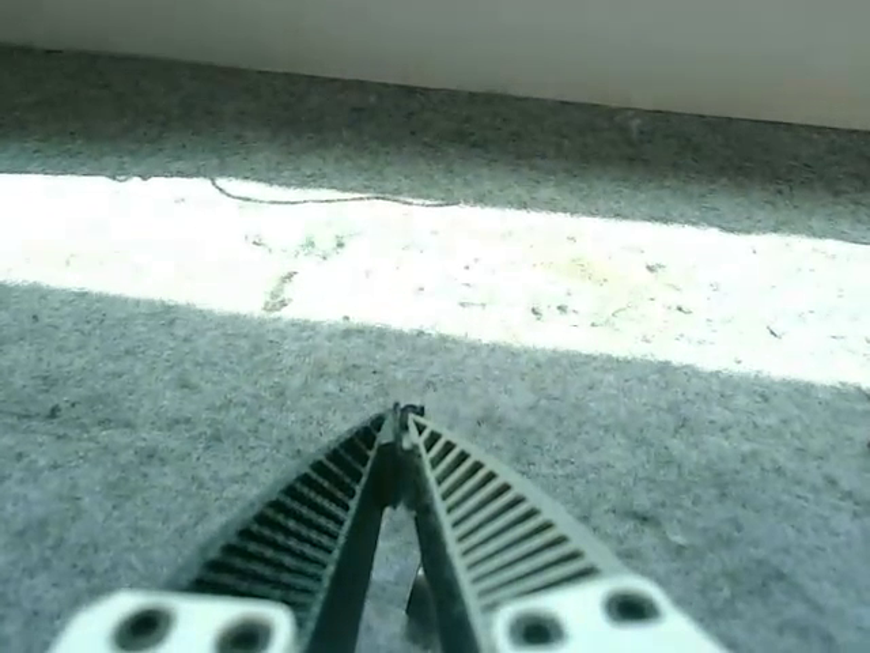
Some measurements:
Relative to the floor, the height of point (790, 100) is 1.5 cm.
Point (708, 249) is 0.0 cm above the floor.
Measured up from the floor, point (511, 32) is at 4.1 cm.
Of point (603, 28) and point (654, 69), point (603, 28) is higher.
